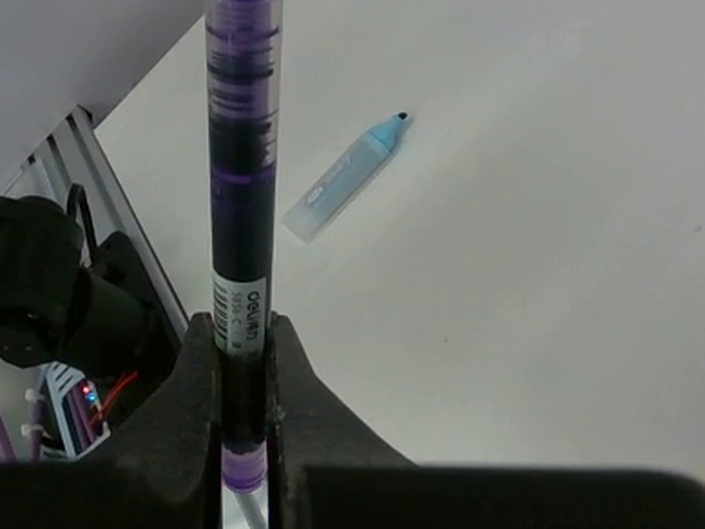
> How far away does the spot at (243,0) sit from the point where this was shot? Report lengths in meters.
0.083
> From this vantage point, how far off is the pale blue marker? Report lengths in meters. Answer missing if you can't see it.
0.449
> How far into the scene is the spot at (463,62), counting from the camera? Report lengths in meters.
0.453
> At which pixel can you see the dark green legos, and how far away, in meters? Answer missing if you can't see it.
missing
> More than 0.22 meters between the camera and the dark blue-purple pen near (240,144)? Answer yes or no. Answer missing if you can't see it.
no
